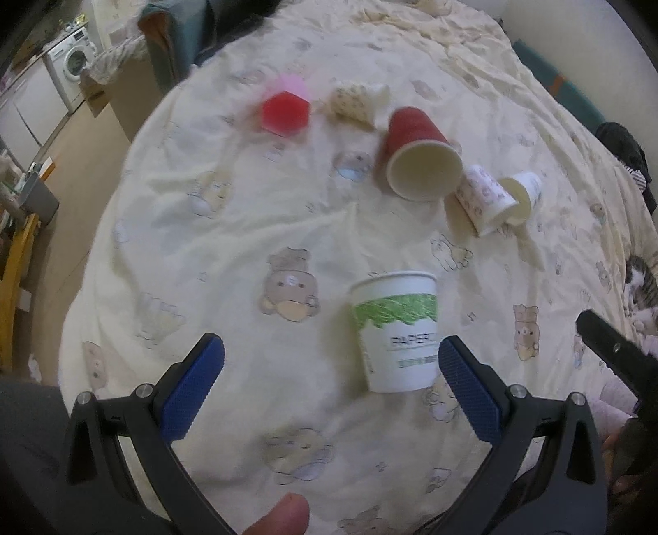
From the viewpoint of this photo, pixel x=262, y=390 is 171 millimetres away.
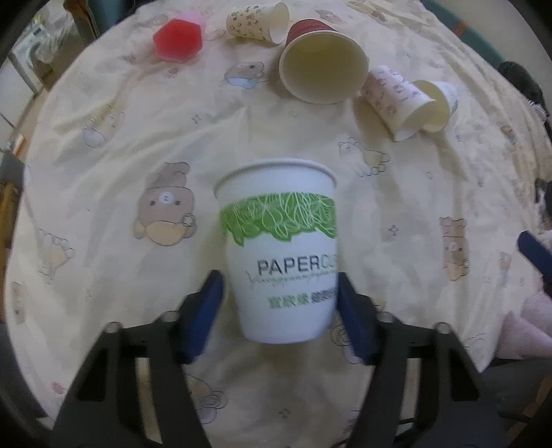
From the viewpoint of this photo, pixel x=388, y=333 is 64 millimetres away.
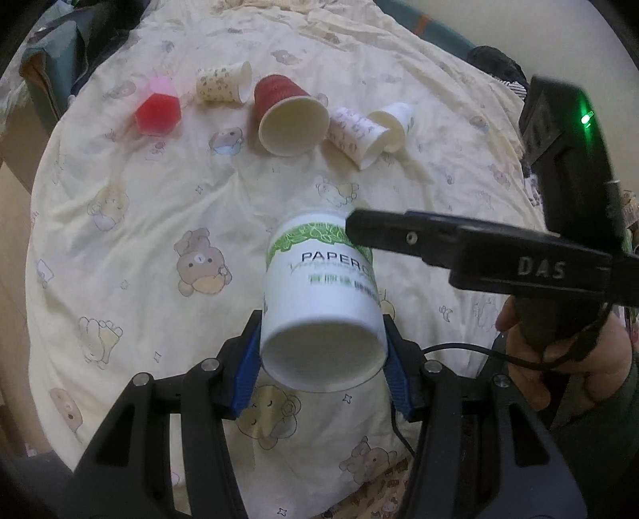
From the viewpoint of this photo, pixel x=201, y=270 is 206 millimetres away.
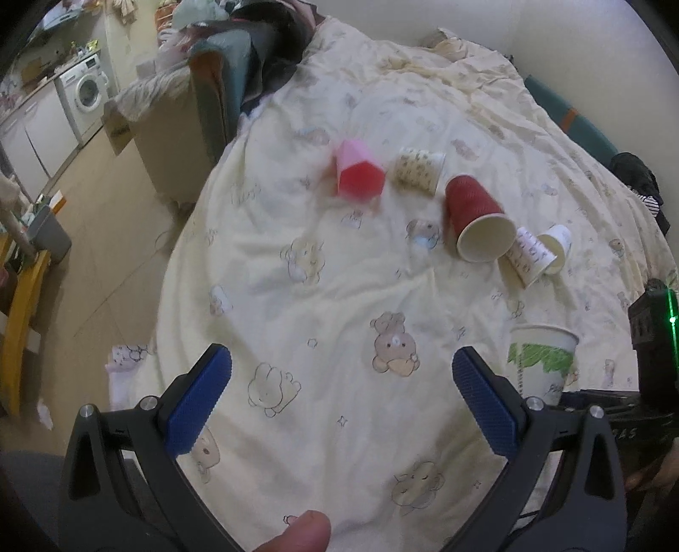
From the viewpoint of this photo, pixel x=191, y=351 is 198 millimetres away.
